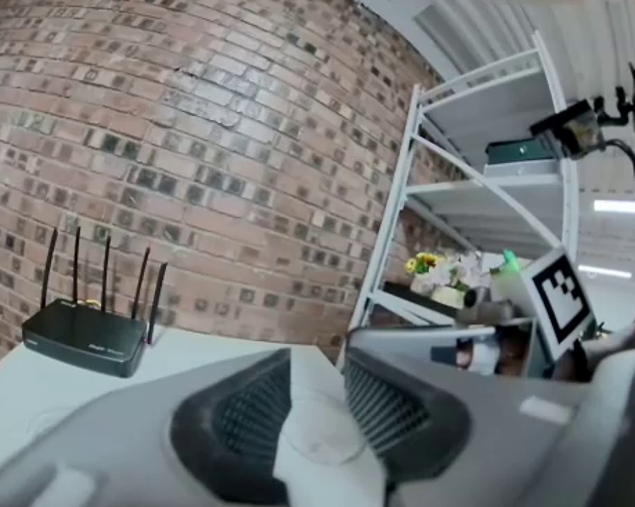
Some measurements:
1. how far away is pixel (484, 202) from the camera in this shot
approx. 587 mm
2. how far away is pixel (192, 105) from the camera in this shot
approx. 449 mm
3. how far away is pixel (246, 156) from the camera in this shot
approx. 547 mm
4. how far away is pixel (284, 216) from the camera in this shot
approx. 626 mm
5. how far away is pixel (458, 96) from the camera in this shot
approx. 595 mm
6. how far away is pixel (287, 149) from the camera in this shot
approx. 597 mm
